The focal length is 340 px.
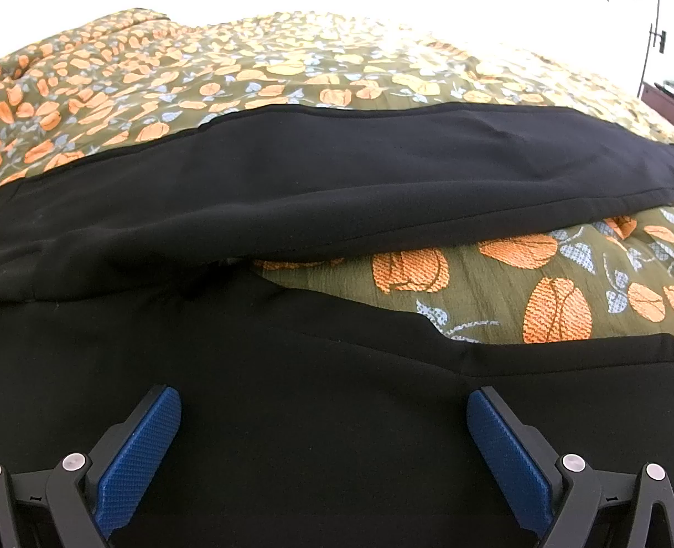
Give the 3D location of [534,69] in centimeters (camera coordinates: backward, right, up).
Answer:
(-52.0, 40.7, 42.3)

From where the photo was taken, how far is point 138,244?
11.6cm

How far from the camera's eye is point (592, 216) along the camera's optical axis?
149 mm

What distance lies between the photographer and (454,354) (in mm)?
108

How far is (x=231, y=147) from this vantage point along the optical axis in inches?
8.42

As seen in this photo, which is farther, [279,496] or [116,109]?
[116,109]

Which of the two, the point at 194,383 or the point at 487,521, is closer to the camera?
the point at 487,521

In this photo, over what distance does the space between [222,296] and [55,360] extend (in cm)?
7.7

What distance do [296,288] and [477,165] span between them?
0.14 meters

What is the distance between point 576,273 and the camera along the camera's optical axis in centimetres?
12.1

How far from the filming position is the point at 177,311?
0.382ft

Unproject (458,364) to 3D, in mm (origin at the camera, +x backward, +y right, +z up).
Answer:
(-106, 41, -30)

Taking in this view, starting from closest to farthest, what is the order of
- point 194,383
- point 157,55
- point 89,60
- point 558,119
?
point 194,383
point 558,119
point 89,60
point 157,55

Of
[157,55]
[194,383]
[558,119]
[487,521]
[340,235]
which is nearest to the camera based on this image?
[487,521]

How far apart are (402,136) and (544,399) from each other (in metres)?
0.19

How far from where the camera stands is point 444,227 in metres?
0.14

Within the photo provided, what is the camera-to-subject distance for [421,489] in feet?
0.27

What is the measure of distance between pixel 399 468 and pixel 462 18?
177.2 centimetres

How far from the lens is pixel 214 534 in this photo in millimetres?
71

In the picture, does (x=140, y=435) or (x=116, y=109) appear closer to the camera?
(x=140, y=435)

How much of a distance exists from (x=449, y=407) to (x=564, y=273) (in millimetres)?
77

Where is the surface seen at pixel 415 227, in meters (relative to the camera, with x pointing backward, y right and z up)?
(-0.135, 0.032, 0.019)

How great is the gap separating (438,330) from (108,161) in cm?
27.4
